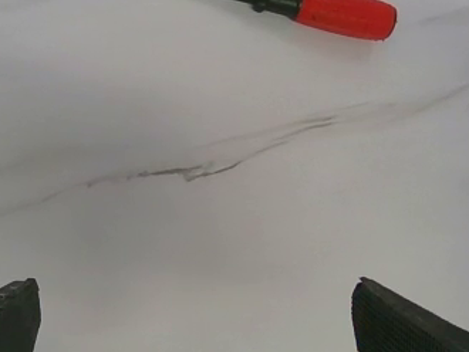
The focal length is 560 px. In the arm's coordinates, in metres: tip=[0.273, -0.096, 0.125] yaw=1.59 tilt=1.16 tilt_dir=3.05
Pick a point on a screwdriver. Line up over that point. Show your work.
Screwdriver: pixel (344, 13)
Going straight down, the gripper lands at: (118, 323)
Error right in the picture ≈ 0.116 m
Error up in the picture ≈ 0.172 m
Picture right, in the arm's axes = (cos(yaw), sin(yaw)) = (cos(1.59), sin(1.59)) = (-0.019, 1.000)
Picture up, in the arm's axes = (-sin(yaw), cos(yaw)) = (-1.000, -0.019)
Move = error right × picture right + error up × picture up = 0.116 × (-0.019, 1.000) + 0.172 × (-1.000, -0.019) = (-0.174, 0.113) m
Target = tip + move = (0.273, -0.096) + (-0.174, 0.113) = (0.099, 0.017) m
Length of the move = √((-0.174)² + 0.113²) = 0.207 m
Lined up to begin with (within 0.02 m)? 0.207 ≥ 0.02, so no
